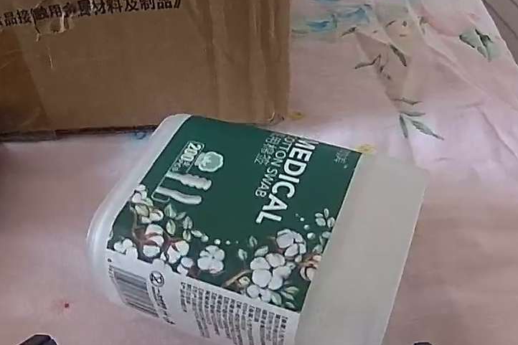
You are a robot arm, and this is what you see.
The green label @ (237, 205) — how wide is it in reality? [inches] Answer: 2.1 inches
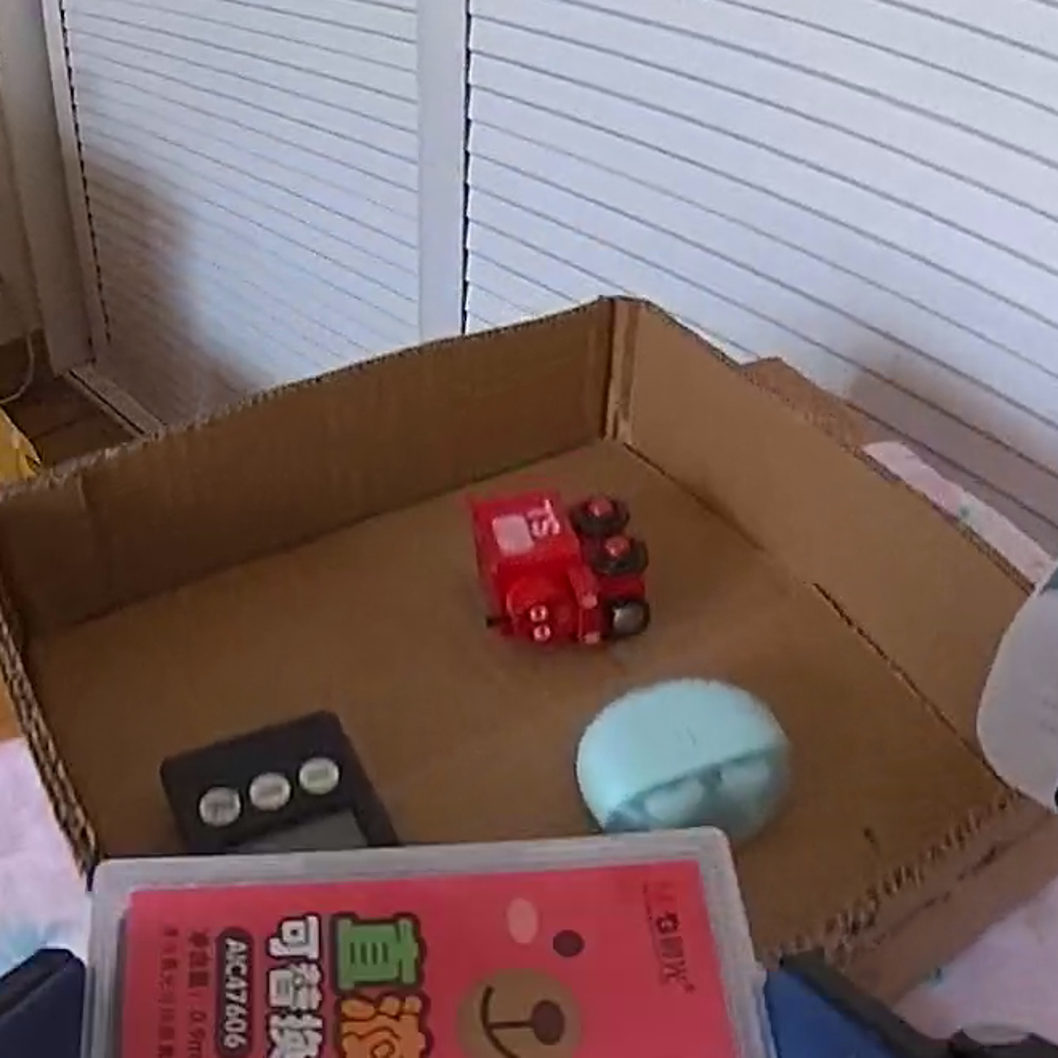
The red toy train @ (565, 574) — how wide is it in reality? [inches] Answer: 2.0 inches
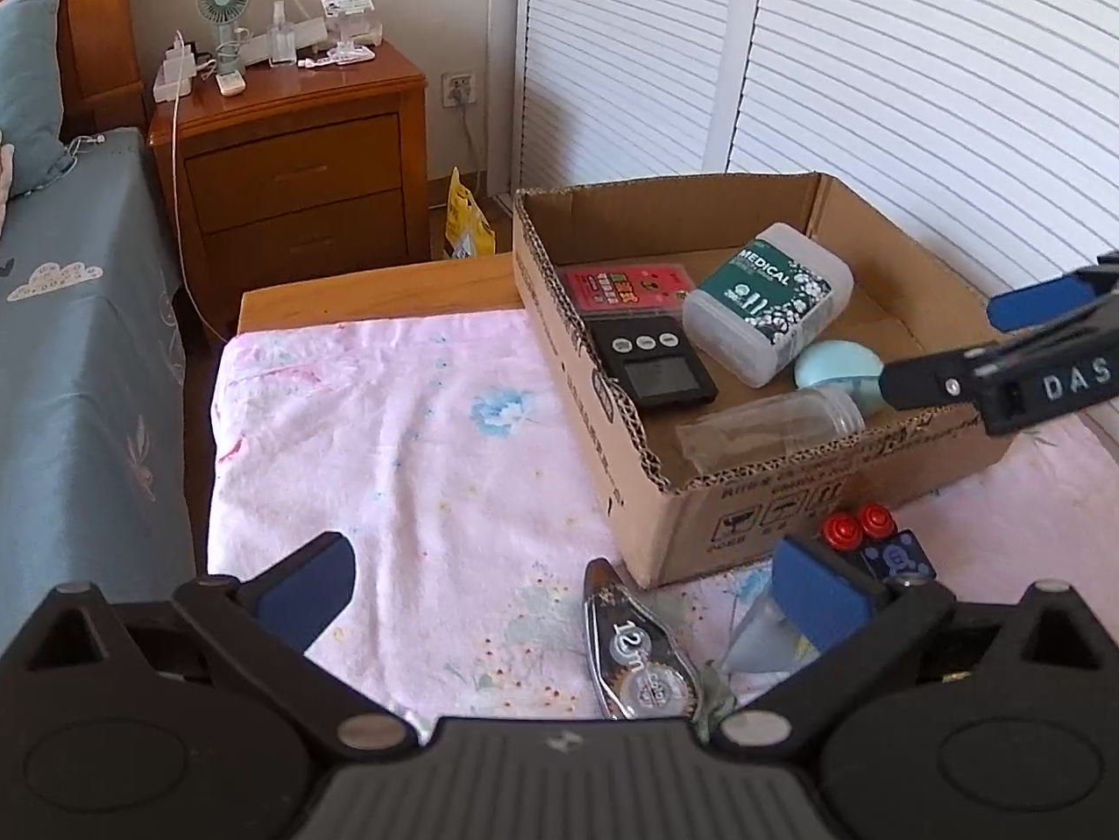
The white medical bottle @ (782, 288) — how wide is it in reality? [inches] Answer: 2.5 inches
